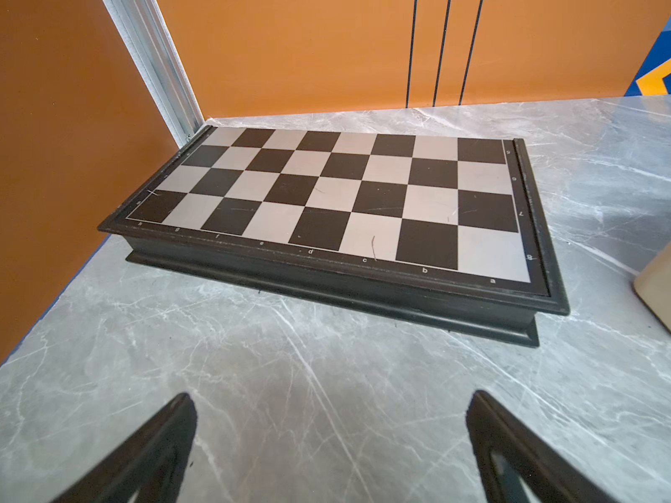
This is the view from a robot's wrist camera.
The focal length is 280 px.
Is it the case that the point at (559, 247) is closer to the camera than the point at (547, 78)? yes
How much farther away does the point at (425, 278) sit than the point at (553, 487)? about 4 inches
Which is closest to the camera between the point at (313, 425) and the point at (516, 170)? the point at (313, 425)
Given 13 inches, is the point at (63, 364) nearer the camera than that? yes
Measure how far the point at (559, 247) and the point at (313, 425) are from each other. about 8 inches
